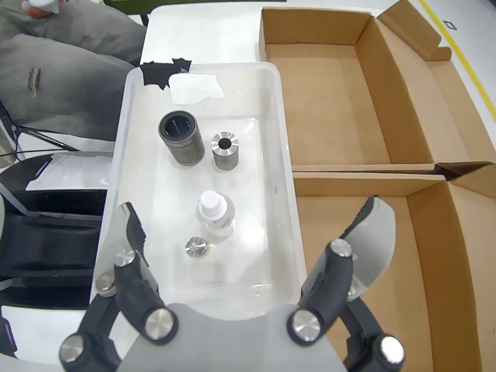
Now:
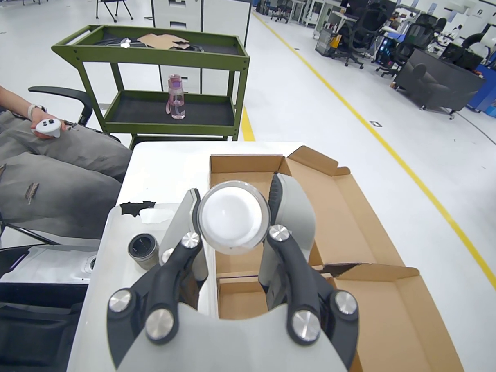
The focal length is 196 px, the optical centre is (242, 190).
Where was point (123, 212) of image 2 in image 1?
[146, 80]
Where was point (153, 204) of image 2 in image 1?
[188, 64]
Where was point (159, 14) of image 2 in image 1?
out of view
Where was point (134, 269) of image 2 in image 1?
[169, 164]
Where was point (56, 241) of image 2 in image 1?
[78, 148]
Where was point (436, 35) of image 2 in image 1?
out of view
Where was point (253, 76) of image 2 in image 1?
out of view
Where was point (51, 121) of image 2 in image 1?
out of view
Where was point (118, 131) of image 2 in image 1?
[127, 12]
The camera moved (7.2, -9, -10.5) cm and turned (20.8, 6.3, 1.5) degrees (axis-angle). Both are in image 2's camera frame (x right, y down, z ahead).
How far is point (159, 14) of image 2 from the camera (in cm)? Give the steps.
In image 1: out of view, so can't triangulate
Depth ≈ 134.3 cm
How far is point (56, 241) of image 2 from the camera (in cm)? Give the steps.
In image 1: (78, 148)
Lens distortion: too large to triangulate
Depth ≈ 60.3 cm
